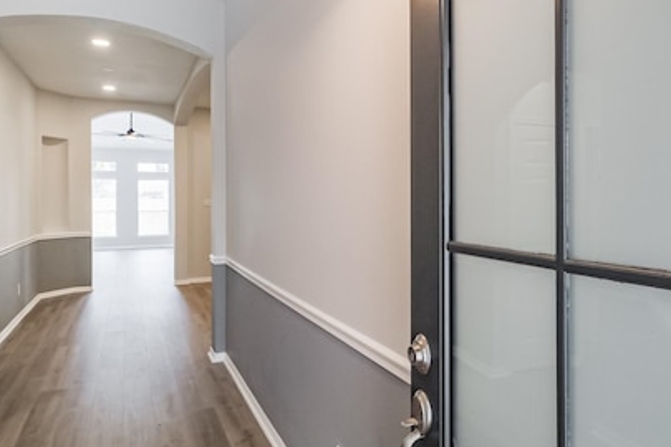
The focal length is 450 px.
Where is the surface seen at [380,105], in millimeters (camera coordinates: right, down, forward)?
(141, -371, 1372)

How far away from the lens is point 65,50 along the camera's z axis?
177 inches

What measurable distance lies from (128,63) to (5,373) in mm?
3254

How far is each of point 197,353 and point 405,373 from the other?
10.3 ft

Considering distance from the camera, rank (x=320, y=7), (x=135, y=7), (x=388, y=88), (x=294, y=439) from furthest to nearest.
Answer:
1. (x=135, y=7)
2. (x=294, y=439)
3. (x=320, y=7)
4. (x=388, y=88)

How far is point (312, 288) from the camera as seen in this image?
1.92 metres

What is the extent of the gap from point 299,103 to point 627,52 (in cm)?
161

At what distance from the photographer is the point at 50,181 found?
6.32 m

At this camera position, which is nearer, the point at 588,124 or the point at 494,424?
the point at 588,124

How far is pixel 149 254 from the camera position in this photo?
11480 millimetres

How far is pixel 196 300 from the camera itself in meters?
6.03

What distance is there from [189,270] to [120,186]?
20.7 feet

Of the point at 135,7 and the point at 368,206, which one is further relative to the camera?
the point at 135,7

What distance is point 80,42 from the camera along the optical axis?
428cm

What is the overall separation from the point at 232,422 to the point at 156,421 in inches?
18.4

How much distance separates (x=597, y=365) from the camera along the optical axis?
0.63m

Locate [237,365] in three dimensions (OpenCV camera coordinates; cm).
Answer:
(-71, 103, 333)

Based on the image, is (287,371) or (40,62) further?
(40,62)

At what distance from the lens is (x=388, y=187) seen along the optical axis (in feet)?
4.39

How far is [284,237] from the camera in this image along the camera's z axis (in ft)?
7.47

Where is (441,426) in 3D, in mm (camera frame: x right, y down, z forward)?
(208, 394, 878)

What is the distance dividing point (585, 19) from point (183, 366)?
12.2 feet

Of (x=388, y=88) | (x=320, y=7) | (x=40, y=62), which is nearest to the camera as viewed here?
(x=388, y=88)
